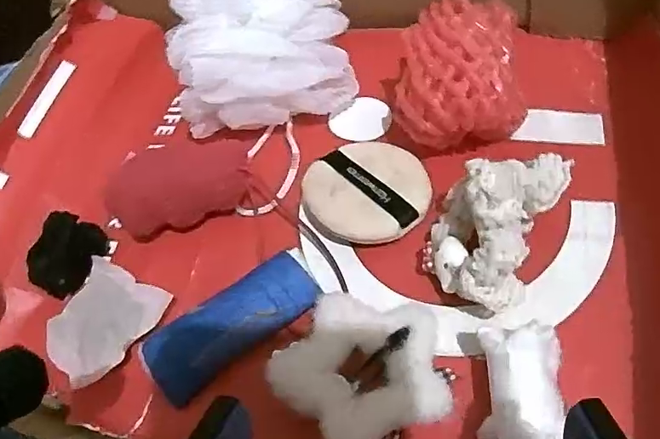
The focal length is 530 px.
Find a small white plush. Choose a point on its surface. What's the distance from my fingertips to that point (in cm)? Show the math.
Where the fingertips would meet: at (408, 413), depth ≈ 12.9 cm
Small white plush: at (302, 373), depth ≈ 17.5 cm
Forward = object depth - fingertip depth = 17.5 - 12.9 = 4.6 cm
Right of the fingertips ≈ -3.6 cm
Down from the fingertips ≈ -0.1 cm
Straight-line distance = √(forward² + right² + down²) = √(4.6² + (-3.6)² + (-0.1)²) = 5.8 cm
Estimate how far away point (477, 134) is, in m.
0.22
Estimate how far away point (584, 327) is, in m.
0.19
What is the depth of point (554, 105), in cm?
24.8
